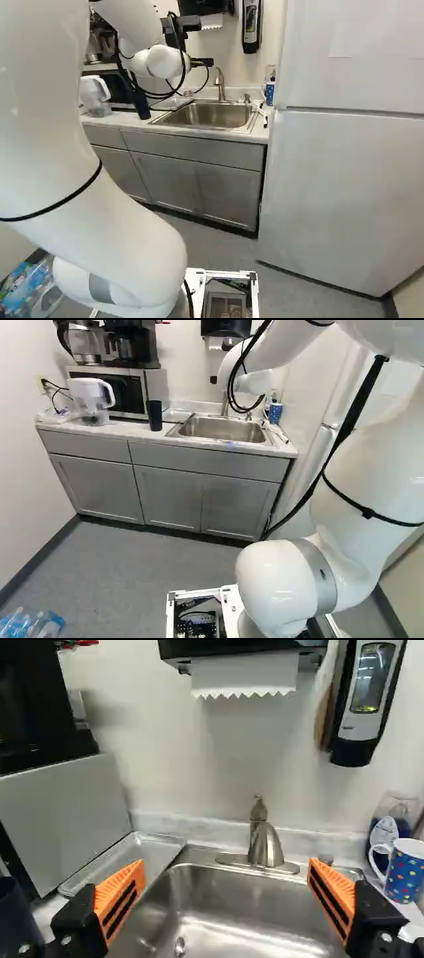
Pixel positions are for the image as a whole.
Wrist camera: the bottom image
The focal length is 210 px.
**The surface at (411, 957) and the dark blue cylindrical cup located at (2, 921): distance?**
51.4 centimeters.

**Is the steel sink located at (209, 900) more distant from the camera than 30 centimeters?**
Yep.

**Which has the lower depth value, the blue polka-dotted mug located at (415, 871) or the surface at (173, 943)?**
The blue polka-dotted mug located at (415, 871).

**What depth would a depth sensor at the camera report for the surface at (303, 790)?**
61.4 centimeters.

